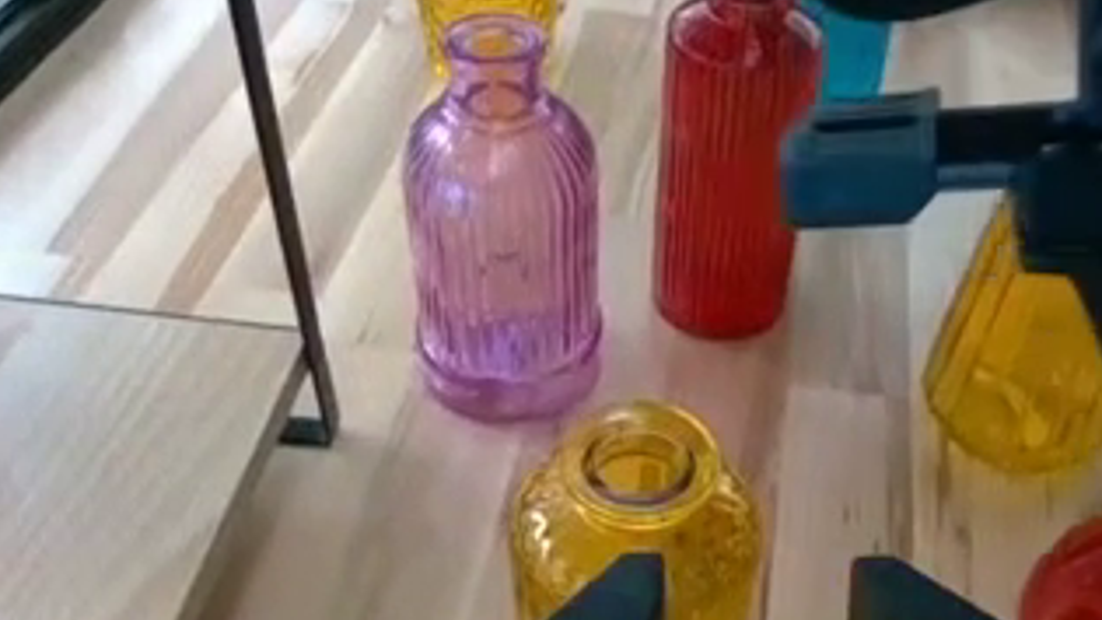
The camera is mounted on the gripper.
> How far is the tall lilac vase seen at (502, 166) from me, looking through this camera?
(A) 62.7 cm
(B) 17.5 cm
(C) 9.2 cm
(D) 33.1 cm
D
> Any idea how wide the tall lilac vase seen at (502, 166) is?
(A) 24.4 cm
(B) 11.7 cm
(C) 5.6 cm
(D) 2.7 cm
C
> Longest visible extent of the tall lilac vase seen at (502, 166)?
(A) 8.5 cm
(B) 29.6 cm
(C) 12.9 cm
(D) 19.5 cm
C
